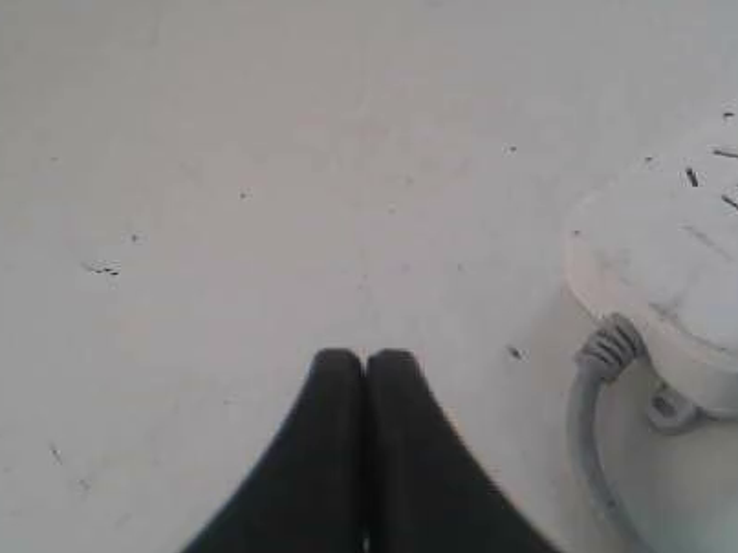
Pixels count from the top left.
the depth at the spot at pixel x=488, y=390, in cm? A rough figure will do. 25 centimeters, roughly.
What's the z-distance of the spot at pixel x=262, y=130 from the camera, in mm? Depth: 337 millimeters.
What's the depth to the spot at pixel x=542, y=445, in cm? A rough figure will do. About 24 centimeters from the camera.
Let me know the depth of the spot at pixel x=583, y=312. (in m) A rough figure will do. It's 0.26 meters away.
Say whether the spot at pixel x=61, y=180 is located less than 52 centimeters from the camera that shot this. Yes
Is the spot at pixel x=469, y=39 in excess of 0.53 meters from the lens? No
